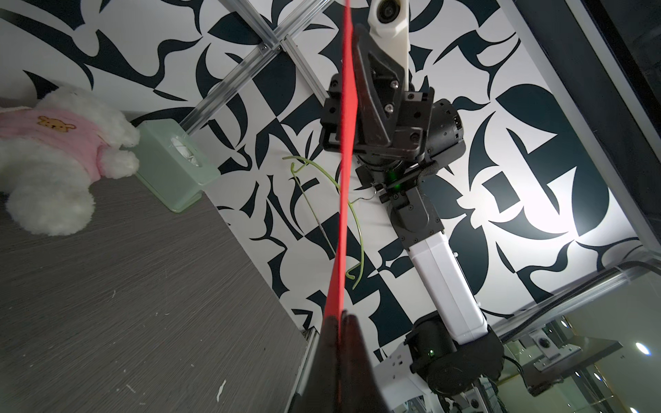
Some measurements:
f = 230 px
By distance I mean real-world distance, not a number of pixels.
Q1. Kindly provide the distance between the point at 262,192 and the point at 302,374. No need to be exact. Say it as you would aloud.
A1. fifty-one centimetres

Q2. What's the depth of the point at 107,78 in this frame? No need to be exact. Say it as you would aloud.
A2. forty-eight centimetres

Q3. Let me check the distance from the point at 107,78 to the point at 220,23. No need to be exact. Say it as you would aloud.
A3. twenty-six centimetres

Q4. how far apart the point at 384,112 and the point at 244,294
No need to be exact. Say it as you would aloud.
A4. sixty-one centimetres

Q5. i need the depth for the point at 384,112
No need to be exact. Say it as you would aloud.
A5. seventeen centimetres

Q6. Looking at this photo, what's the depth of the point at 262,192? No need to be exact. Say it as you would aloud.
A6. seventy-six centimetres

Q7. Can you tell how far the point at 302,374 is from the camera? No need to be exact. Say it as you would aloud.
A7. sixty-four centimetres

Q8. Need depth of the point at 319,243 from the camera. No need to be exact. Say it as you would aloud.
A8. seventy-five centimetres

